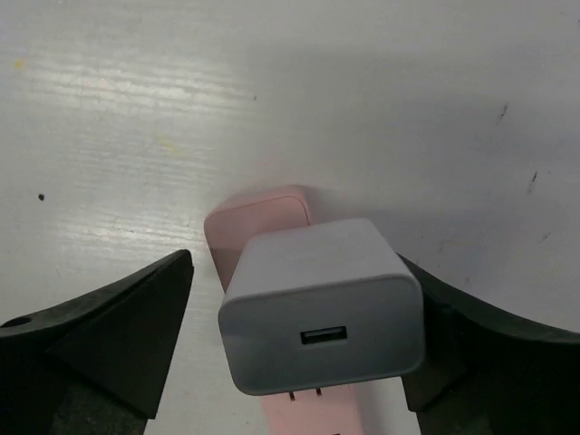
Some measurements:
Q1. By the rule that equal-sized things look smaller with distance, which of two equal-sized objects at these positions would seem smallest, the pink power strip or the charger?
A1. the pink power strip

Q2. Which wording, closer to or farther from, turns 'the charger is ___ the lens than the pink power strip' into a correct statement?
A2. closer to

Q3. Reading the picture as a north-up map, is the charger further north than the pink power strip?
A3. yes

